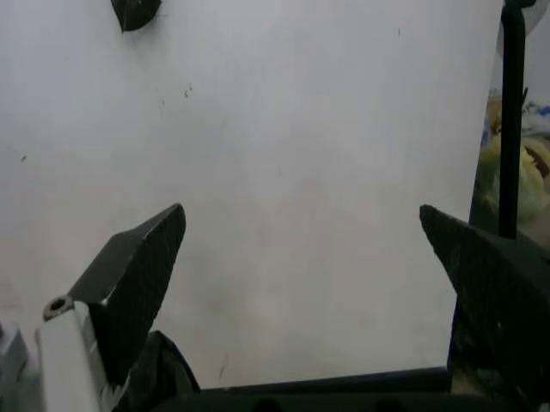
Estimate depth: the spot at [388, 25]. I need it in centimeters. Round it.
40 centimeters
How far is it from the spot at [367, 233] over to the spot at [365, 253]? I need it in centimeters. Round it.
3 centimeters
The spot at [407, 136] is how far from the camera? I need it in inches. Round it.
18 inches
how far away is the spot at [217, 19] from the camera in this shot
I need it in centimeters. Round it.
39 centimeters
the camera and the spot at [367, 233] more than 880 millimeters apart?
No
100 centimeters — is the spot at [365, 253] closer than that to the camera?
Yes
